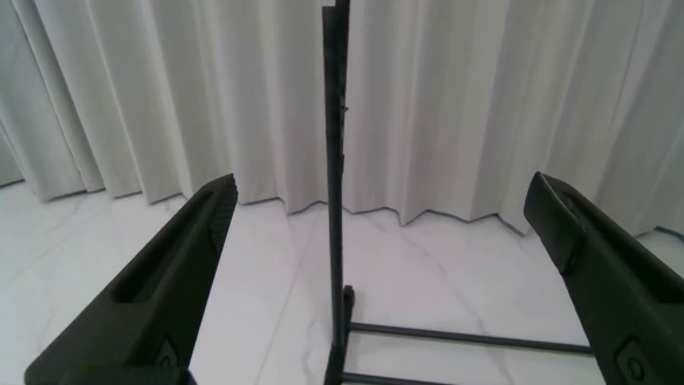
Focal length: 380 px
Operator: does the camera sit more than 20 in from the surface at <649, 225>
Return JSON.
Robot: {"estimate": true}
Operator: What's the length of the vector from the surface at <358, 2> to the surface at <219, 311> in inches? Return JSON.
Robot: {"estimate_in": 36.7}
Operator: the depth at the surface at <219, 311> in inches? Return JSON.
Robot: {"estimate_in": 39.3}
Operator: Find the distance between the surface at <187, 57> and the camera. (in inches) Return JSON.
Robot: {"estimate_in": 48.0}
